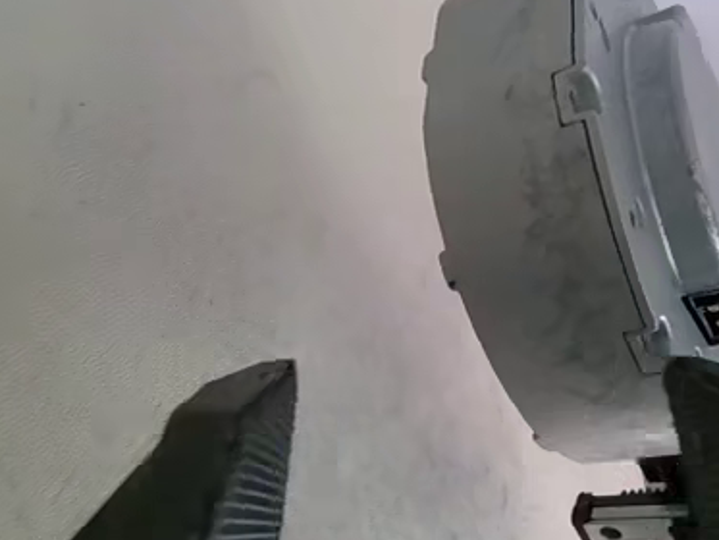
The spot at pixel column 174, row 324 appears at a camera distance of 18 centimeters.
The direct distance between the spot at pixel column 426, row 471 and the spot at pixel column 39, row 159 works out to 17 centimeters.
A string stretched from the spot at pixel column 174, row 324 to the spot at pixel column 477, row 45 would measure 10 centimeters.
In the depth comparison of the spot at pixel column 110, row 346 and the spot at pixel column 477, row 45, the closer one is the spot at pixel column 477, row 45.
Relative to the spot at pixel column 39, row 159, the spot at pixel column 184, row 186 is further back by 4 centimeters.
A string stretched from the spot at pixel column 184, row 186 to the spot at pixel column 110, row 346 would measure 5 centimeters.
